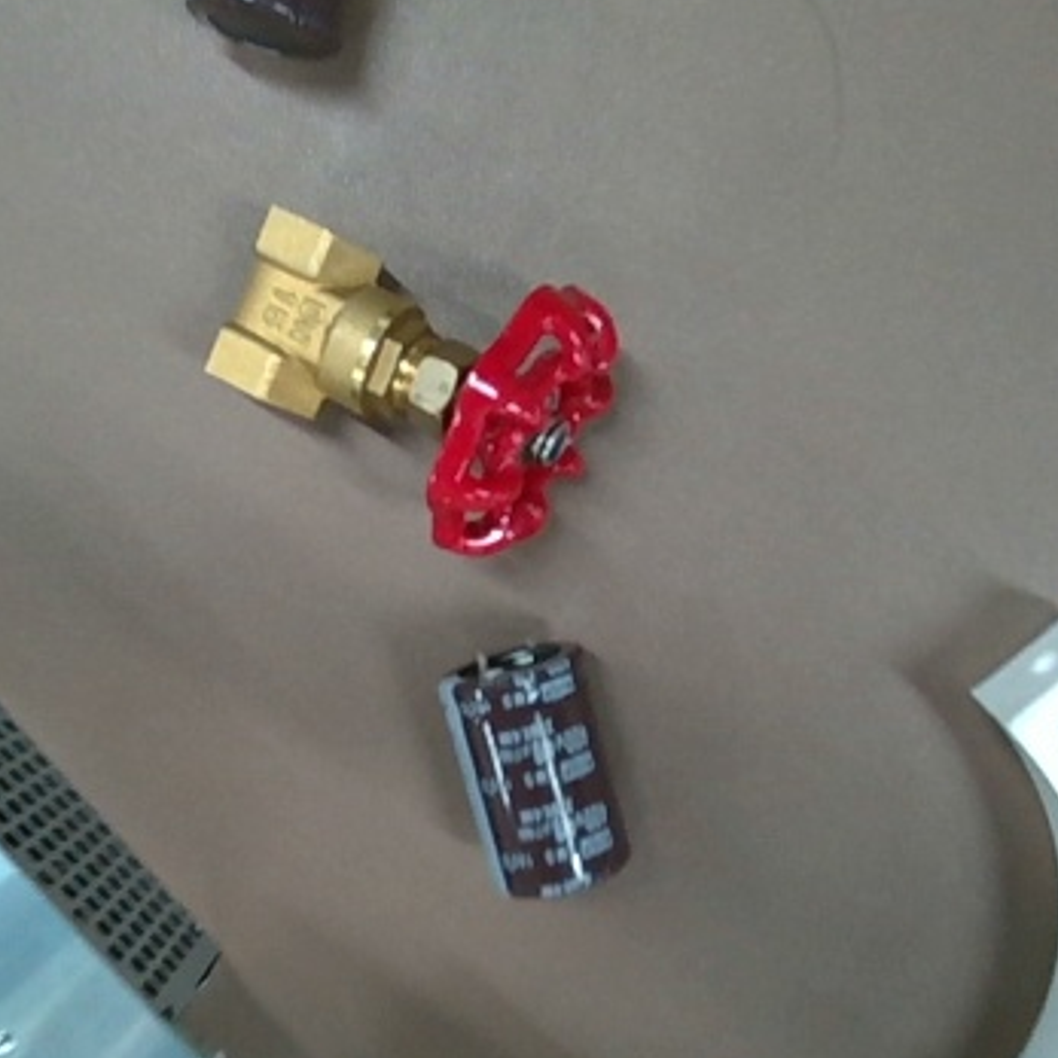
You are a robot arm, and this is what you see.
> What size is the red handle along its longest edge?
4.9 centimetres.
